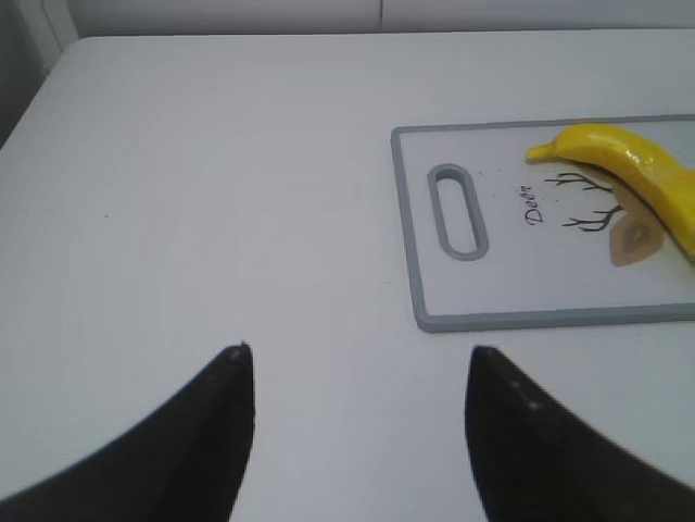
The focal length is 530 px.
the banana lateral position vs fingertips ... Right: 243 mm
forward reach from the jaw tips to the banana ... 337 mm
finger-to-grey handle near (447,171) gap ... 393 mm
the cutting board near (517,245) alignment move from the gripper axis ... Right: 132 mm / down: 79 mm
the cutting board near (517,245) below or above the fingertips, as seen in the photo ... Above
